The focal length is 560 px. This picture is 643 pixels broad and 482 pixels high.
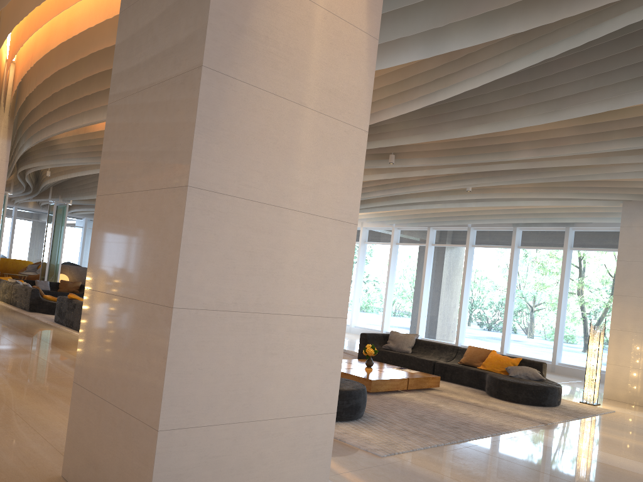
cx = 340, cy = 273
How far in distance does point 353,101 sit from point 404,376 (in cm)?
548

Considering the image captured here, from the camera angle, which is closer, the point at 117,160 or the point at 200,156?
the point at 200,156

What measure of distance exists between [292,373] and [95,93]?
20.9ft

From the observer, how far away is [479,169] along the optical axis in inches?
344

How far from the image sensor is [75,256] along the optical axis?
2799 cm

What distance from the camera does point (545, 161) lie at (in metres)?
8.01

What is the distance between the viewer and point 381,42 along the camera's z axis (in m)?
4.80

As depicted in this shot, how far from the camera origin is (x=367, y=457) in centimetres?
487

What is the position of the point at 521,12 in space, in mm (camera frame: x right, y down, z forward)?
(1355, -1957, 4174)

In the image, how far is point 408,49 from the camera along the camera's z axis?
16.2 ft

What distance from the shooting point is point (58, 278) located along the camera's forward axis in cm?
2060

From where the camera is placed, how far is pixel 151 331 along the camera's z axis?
2964 mm

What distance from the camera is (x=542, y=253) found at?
13973 mm

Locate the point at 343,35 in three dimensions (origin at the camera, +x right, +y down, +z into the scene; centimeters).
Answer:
(1, -150, 351)

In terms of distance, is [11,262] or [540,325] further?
[11,262]

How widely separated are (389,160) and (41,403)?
5.90m

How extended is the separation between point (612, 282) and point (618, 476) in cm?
851

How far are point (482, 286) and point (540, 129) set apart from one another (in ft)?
27.3

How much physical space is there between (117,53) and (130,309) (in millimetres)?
1785

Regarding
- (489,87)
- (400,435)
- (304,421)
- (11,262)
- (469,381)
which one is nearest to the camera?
(304,421)

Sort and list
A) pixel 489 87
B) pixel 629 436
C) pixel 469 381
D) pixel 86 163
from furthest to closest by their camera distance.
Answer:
1. pixel 86 163
2. pixel 469 381
3. pixel 629 436
4. pixel 489 87

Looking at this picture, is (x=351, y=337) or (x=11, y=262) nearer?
(x=351, y=337)

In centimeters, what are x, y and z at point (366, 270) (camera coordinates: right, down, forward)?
(84, -10, 1828)
